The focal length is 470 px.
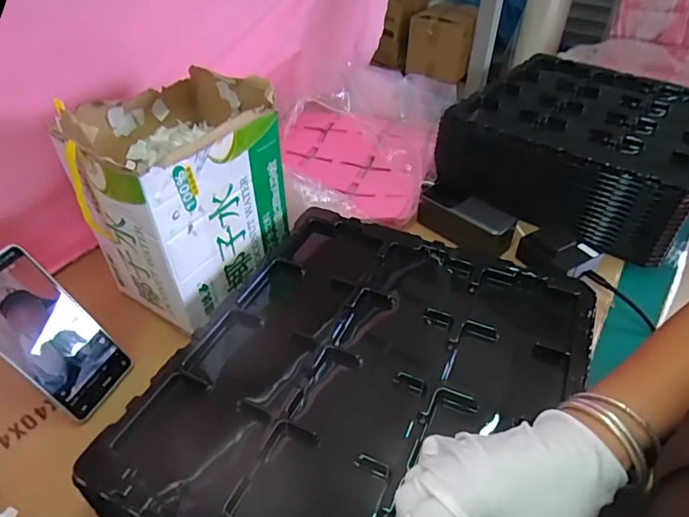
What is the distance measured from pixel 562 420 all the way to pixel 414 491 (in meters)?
0.107

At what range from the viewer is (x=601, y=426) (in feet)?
0.979

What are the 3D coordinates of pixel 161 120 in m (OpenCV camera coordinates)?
(-0.211, -0.160, 0.548)

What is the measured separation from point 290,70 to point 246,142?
1.608ft

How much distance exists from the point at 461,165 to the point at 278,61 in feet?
1.357

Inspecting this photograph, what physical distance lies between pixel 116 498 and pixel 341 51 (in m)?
0.830

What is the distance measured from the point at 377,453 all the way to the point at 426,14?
255.2 centimetres

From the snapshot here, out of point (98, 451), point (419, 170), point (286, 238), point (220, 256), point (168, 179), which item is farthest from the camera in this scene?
point (419, 170)

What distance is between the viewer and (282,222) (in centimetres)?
59.2

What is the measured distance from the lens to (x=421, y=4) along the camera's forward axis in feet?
8.469

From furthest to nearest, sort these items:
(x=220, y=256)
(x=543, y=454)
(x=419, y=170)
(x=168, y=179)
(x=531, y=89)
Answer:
(x=531, y=89) > (x=419, y=170) > (x=220, y=256) > (x=168, y=179) > (x=543, y=454)

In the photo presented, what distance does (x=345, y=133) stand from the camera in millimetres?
855

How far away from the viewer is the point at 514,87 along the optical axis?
31.13 inches

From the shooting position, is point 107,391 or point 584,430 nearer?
point 584,430

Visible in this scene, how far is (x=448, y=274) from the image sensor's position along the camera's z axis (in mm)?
532

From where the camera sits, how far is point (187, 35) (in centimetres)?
82.0

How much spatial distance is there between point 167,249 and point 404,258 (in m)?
0.256

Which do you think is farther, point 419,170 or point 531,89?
point 531,89

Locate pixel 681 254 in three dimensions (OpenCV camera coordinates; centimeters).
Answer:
(47.1, -0.6, 66.1)

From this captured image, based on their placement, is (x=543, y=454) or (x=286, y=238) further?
(x=286, y=238)

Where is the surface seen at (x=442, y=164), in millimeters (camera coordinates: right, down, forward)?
(154, -148, 749)

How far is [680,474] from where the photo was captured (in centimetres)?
25.2

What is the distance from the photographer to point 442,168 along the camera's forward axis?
2.461ft
